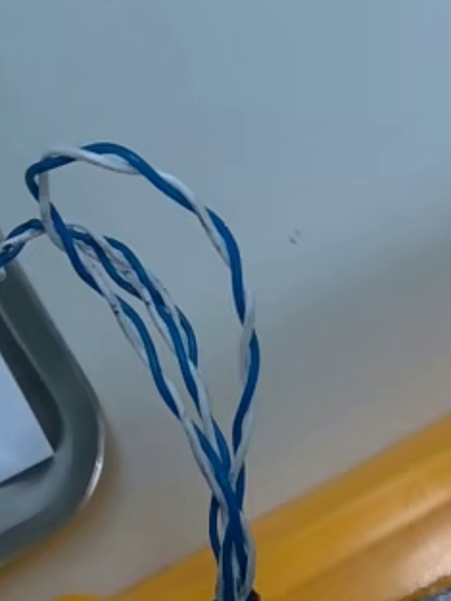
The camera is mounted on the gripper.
Operator: Say whether the point at (413, 502) sits closer to the lens than the point at (419, 409) does.
[1] No
[2] Yes
Robot: 2
Operator: What distance is the point at (91, 563) from the camera at?
[1] 150 cm
[2] 28 cm
[3] 86 cm
[4] 49 cm
Robot: 2
Operator: Where along the depth axis is the point at (356, 317), counting from the camera?
[1] 29 cm
[2] 14 cm
[3] 7 cm
Robot: 1
Operator: Estimate the camera's range to the point at (66, 194).
[1] 27 cm
[2] 16 cm
Robot: 1
Operator: Give me the depth of the point at (379, 48).
[1] 47 cm
[2] 28 cm
Robot: 2
Operator: What's the camera's distance to the point at (263, 141)?
[1] 19 cm
[2] 28 cm
Robot: 2
